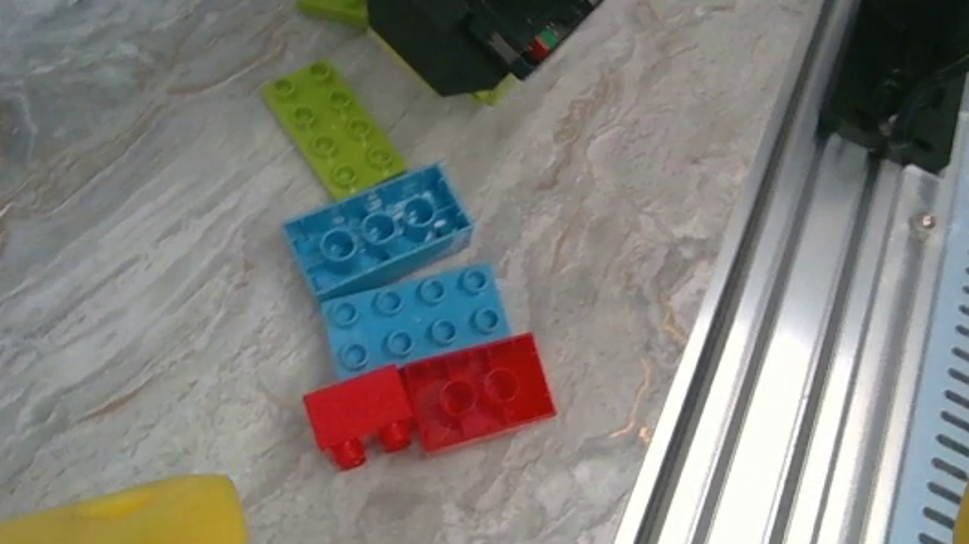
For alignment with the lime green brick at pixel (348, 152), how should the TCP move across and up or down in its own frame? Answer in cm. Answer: left: 10.2 centimetres / down: 2.0 centimetres
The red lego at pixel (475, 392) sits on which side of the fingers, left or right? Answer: left
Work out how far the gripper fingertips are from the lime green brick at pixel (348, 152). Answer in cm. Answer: ~23.6 centimetres
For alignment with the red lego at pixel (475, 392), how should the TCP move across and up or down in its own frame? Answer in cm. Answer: left: 4.3 centimetres / down: 8.4 centimetres
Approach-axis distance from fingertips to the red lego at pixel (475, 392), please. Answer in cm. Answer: ~13.8 centimetres
